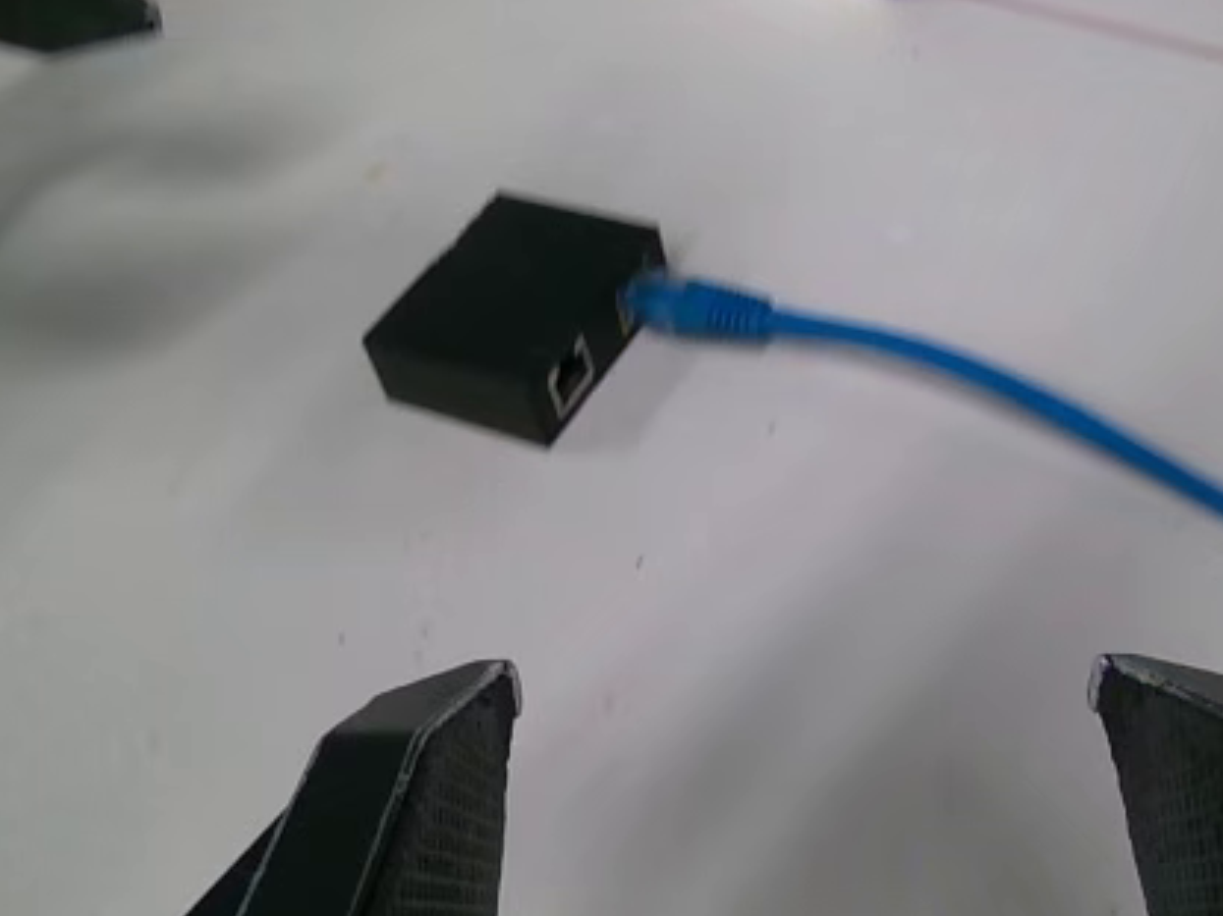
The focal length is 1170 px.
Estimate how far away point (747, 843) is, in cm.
17.2
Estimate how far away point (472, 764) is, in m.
0.09
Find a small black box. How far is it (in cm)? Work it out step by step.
Location: (514, 325)
Opposite edges: (443, 411), (591, 216)
Size in pixels = √((591 − 443)² + (411 − 216)²) = 245 px
Actual size ≈ 5.3 cm
Distance from the camera = focal length × actual size / size in pixels = 1170 × 5.3 / 245 = 25.3 cm
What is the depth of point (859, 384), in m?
0.23
